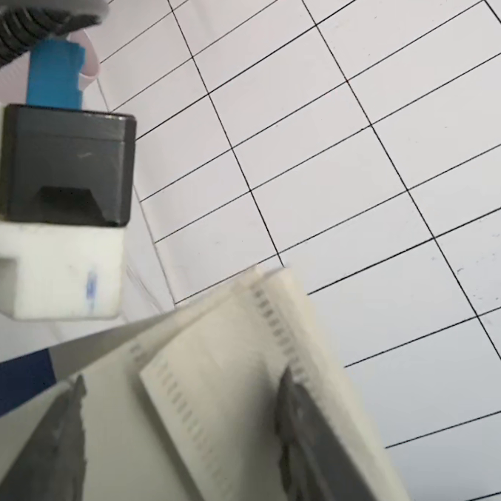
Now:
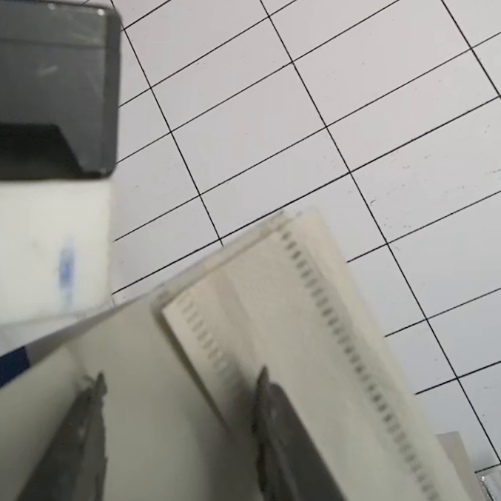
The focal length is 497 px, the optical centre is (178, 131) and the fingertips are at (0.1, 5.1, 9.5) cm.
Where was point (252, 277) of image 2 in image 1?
[224, 332]
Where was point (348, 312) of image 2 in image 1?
[318, 372]
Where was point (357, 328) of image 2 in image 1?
[327, 387]
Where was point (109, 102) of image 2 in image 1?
[125, 175]
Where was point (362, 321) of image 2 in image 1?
[333, 380]
